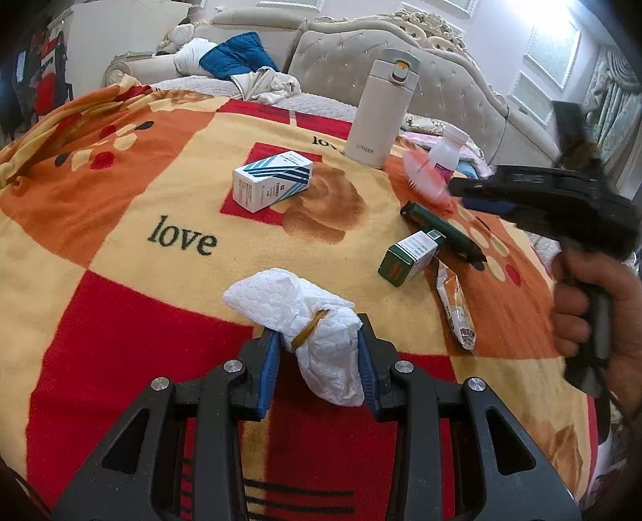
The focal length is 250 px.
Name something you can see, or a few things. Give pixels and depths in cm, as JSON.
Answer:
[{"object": "blue-striped box", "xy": [273, 180], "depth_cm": 18.7}, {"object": "crumpled white tissue wad", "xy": [305, 321], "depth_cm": 10.5}]

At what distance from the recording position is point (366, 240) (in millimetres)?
206

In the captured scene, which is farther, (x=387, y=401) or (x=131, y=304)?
(x=131, y=304)

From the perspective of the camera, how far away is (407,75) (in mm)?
220

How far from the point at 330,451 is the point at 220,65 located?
1.725 metres

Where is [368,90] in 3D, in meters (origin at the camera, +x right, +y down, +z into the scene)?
(0.066, -0.219, 0.256)

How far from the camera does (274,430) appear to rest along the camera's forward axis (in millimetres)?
94

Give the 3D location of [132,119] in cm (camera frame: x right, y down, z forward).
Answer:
(-29.0, -22.4, 25.6)

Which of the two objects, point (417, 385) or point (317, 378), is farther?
point (317, 378)

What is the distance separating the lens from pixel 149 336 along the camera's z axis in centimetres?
10.5

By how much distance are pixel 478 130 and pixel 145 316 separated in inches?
71.32

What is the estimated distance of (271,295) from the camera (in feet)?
0.372

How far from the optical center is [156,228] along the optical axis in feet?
0.506

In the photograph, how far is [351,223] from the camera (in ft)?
0.710

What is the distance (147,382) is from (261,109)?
471mm

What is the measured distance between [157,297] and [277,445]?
10.3 cm

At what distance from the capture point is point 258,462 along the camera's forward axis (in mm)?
81
